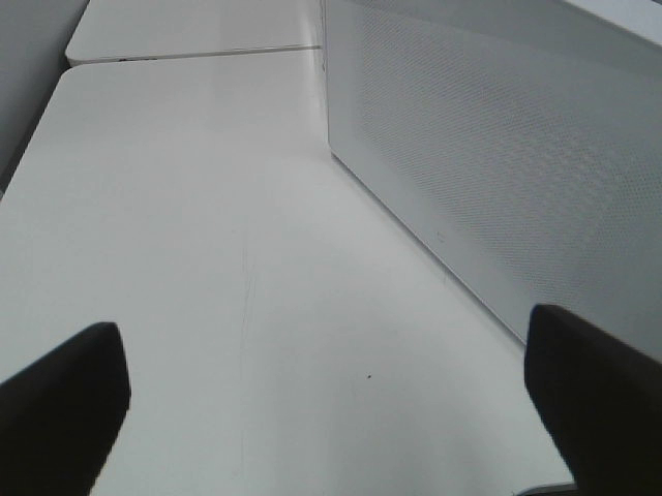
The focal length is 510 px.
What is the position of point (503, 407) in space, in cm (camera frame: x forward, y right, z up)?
(36.1, 12.2, -12.8)

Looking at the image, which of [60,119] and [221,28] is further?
[221,28]

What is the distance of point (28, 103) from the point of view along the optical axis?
0.634m

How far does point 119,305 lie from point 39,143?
0.264 meters

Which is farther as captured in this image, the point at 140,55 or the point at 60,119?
the point at 140,55

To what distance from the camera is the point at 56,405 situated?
0.092 m

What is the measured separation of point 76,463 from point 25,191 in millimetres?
509

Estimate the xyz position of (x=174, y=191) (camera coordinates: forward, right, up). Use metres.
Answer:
(0.518, -0.157, 0.034)

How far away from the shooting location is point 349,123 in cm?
47.3

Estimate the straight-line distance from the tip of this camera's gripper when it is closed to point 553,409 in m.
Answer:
0.050

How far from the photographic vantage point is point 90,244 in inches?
18.74

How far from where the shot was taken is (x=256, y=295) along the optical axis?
43.2 cm

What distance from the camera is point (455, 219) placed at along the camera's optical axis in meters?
0.392

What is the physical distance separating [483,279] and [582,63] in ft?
0.645

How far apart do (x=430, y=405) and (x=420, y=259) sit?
5.11 inches

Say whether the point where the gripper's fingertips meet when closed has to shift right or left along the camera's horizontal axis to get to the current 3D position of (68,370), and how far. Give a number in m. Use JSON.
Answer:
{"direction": "left", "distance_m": 0.048}

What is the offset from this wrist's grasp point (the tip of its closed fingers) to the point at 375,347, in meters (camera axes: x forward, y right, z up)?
(0.274, 0.036, -0.063)

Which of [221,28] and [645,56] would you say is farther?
[221,28]

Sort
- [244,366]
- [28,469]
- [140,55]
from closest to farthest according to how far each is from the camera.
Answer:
[28,469], [244,366], [140,55]

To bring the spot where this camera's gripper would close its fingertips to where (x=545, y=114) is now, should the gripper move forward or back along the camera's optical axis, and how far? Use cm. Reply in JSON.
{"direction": "forward", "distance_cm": 15.2}

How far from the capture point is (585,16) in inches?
9.02

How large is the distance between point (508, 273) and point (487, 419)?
102 mm

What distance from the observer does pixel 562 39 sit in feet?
0.803

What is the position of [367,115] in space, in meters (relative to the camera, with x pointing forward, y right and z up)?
(0.437, 0.033, 0.094)

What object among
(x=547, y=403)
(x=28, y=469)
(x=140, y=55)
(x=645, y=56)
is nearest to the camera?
(x=28, y=469)

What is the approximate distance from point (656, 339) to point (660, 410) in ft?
0.768

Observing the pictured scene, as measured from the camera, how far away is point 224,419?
0.364 meters
